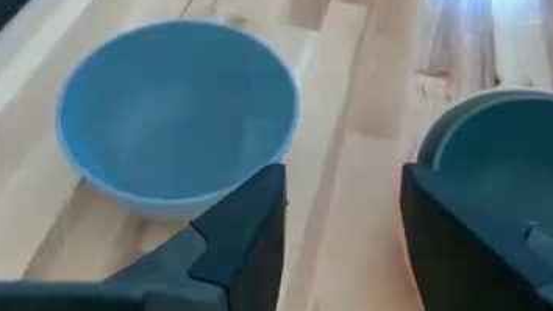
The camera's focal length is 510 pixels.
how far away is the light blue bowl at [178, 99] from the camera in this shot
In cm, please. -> 39.5
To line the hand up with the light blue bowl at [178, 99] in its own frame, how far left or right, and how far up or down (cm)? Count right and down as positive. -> (-10.3, 7.7)
